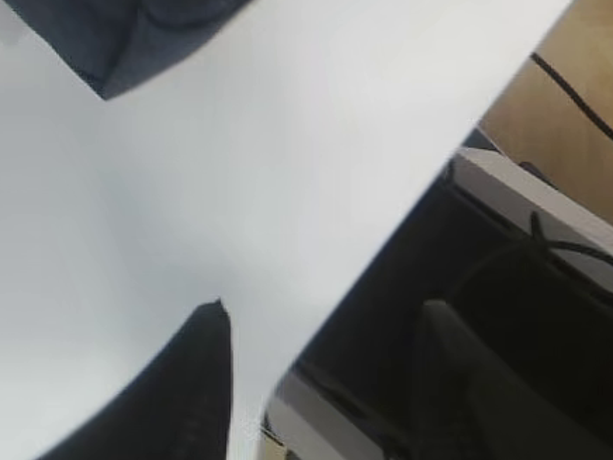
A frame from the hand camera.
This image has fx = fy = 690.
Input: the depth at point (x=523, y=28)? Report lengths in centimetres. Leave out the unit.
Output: 31.5
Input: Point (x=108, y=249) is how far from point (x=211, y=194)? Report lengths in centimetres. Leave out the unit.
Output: 4.6
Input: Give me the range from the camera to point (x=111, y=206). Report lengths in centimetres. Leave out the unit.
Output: 27.5
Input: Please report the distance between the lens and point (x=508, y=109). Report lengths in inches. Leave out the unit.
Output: 43.4
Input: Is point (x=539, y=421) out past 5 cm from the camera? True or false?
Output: true
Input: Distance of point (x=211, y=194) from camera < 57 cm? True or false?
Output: true
